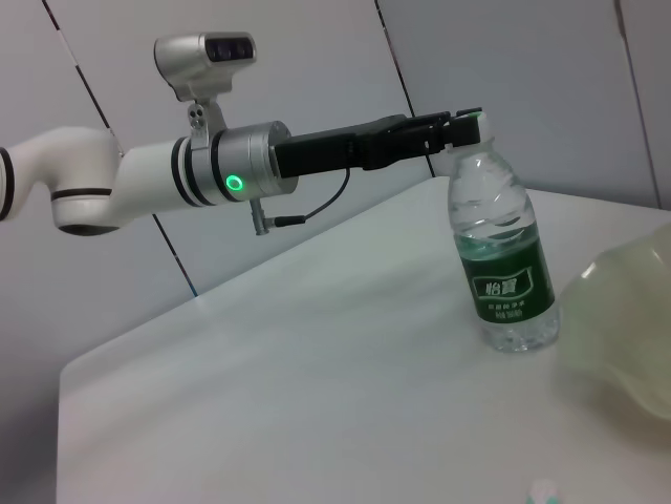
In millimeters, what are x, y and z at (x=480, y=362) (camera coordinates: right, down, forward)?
(107, 84, 490)

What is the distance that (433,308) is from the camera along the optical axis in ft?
1.961

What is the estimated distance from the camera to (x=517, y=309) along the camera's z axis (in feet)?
1.520

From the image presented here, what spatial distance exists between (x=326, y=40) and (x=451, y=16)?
0.610 feet

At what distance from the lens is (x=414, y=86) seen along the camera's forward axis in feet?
3.017

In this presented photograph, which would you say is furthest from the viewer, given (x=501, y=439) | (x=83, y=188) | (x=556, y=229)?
(x=556, y=229)

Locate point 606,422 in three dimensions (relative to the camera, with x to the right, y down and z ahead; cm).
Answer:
(16.0, 10.2, 38.8)

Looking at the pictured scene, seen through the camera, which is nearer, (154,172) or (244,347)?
(154,172)

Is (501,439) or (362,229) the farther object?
(362,229)

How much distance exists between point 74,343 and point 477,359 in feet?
1.831

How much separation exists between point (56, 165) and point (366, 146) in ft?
0.775

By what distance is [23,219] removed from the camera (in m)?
0.772

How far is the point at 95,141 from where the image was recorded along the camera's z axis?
48.9 centimetres

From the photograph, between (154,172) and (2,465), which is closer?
(154,172)

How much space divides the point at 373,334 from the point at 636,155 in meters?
0.313

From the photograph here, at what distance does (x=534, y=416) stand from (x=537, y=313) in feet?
0.268

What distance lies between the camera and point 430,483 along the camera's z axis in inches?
15.46

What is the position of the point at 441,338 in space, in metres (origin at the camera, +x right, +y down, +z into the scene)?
(0.085, 0.073, 0.543)

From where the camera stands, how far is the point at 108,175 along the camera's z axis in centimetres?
49.1

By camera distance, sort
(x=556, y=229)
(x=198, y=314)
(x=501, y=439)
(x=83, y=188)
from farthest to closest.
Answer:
1. (x=198, y=314)
2. (x=556, y=229)
3. (x=83, y=188)
4. (x=501, y=439)

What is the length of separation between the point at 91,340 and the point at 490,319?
0.566 m

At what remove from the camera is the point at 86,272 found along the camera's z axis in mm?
813

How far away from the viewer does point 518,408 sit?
1.403 ft
